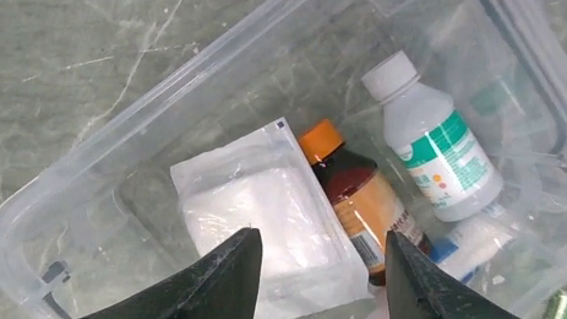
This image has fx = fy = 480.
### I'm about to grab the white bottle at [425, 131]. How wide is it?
4.0 cm

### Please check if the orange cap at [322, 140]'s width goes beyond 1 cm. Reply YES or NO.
YES

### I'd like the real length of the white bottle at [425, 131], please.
9.9 cm

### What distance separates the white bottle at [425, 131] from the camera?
26.4 cm

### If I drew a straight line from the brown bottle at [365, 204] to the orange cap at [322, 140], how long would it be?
4.2 cm

